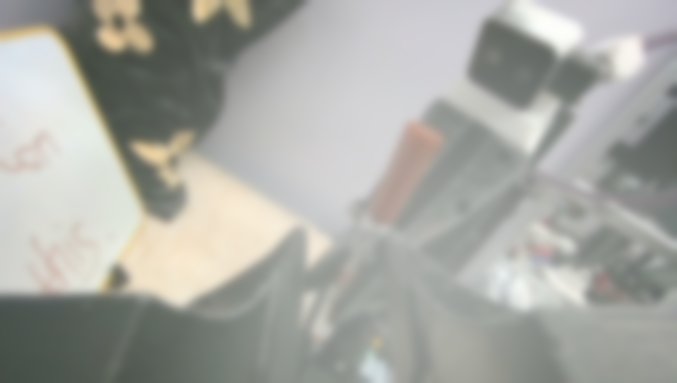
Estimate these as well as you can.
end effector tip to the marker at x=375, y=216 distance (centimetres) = 2.5
